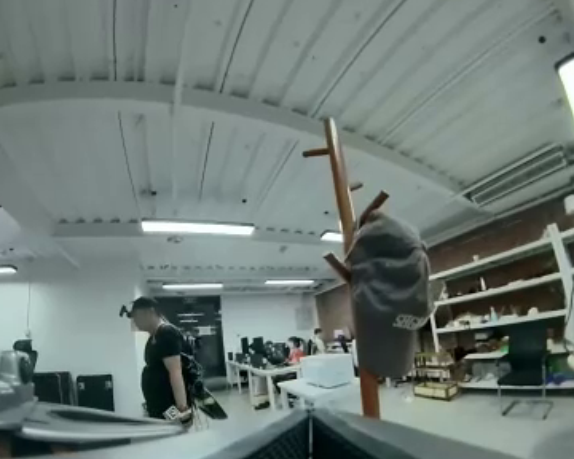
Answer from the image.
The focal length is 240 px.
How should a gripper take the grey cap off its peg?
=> Pinch the fabric gently and lift it clear of the peg.
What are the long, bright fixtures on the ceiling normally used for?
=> They are used to light up the room.
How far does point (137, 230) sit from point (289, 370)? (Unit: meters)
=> 2.91 meters
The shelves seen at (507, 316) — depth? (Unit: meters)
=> 2.28 meters
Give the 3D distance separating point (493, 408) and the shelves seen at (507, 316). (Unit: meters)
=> 1.23 meters
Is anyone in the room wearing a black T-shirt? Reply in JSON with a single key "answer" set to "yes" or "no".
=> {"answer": "yes"}
